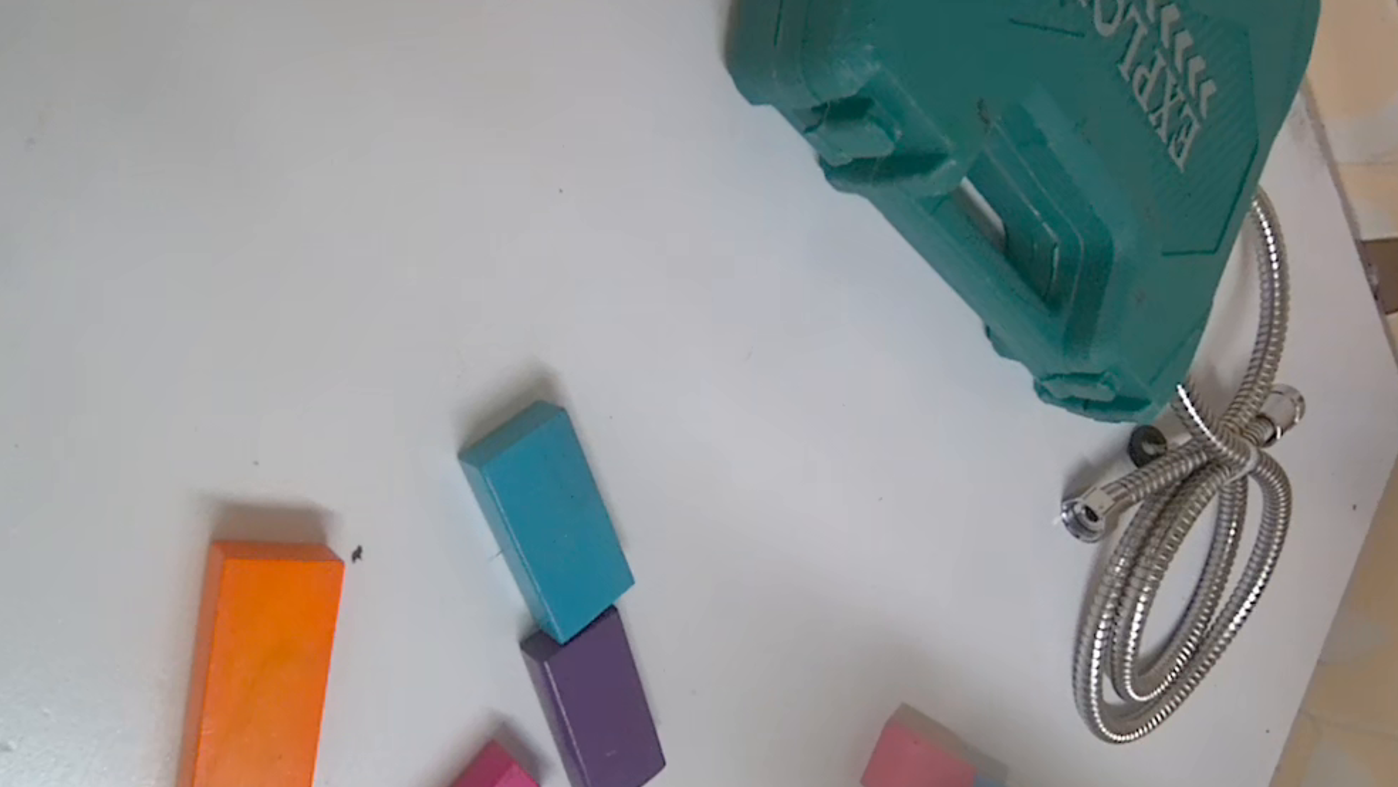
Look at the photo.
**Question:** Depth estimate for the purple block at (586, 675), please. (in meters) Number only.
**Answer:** 0.289

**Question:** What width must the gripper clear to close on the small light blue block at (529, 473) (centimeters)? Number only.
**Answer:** 3.1

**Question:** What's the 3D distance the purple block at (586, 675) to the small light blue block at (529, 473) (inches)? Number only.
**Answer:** 2.6

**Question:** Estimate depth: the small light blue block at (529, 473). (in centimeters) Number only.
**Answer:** 26.0

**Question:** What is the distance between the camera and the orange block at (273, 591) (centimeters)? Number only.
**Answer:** 22.3

